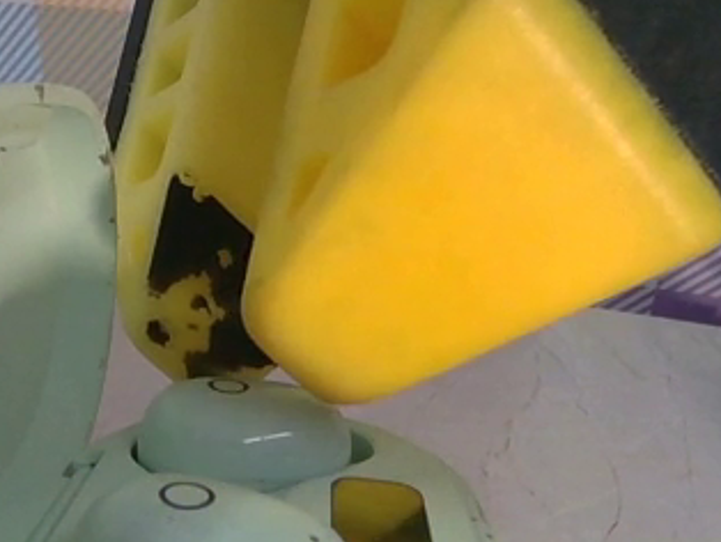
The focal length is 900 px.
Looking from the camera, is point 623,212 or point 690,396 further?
point 690,396

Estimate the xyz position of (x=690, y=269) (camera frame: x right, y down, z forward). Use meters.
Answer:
(0.246, 0.000, 0.714)

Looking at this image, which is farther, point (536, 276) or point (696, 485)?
point (696, 485)

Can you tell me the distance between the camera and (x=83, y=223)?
0.091 metres

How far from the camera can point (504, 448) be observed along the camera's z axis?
1.657 ft

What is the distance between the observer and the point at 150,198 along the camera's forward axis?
10.1cm

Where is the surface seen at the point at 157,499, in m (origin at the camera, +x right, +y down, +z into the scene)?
(-0.014, 0.016, 0.062)

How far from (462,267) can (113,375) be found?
493 mm

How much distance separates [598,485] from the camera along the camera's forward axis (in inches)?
19.00

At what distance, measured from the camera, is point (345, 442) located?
86 millimetres

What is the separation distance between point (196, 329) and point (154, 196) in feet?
0.052

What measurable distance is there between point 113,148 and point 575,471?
1.371 feet

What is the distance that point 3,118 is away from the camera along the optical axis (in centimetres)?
6.7

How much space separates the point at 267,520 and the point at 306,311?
0.068ft

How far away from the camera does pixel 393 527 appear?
7.6 centimetres

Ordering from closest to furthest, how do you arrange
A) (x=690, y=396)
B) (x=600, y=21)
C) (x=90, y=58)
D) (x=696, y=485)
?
(x=600, y=21), (x=696, y=485), (x=690, y=396), (x=90, y=58)

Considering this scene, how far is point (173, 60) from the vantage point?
4.48 inches

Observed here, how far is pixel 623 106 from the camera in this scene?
7.1cm

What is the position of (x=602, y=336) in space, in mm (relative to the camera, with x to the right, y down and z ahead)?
(161, 45, 627)

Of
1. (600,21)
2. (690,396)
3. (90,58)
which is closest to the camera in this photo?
(600,21)

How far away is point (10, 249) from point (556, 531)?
41.3 cm

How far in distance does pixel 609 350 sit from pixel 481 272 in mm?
555

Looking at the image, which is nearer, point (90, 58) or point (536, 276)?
point (536, 276)
